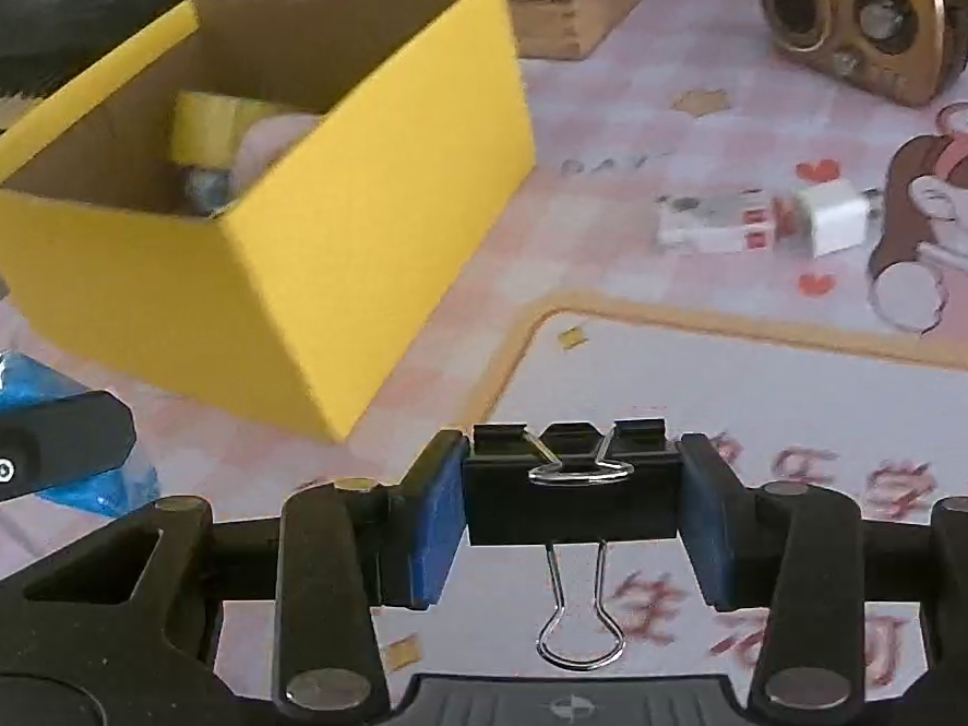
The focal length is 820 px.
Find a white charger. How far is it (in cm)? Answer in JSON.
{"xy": [833, 219], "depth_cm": 34.6}
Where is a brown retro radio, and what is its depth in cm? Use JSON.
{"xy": [865, 14], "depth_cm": 42.5}
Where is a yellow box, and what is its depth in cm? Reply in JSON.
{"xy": [336, 233], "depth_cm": 30.0}
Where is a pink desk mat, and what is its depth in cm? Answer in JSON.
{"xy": [925, 396], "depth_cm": 29.0}
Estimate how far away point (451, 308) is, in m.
0.373
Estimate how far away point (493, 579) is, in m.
0.263
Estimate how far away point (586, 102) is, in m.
0.504
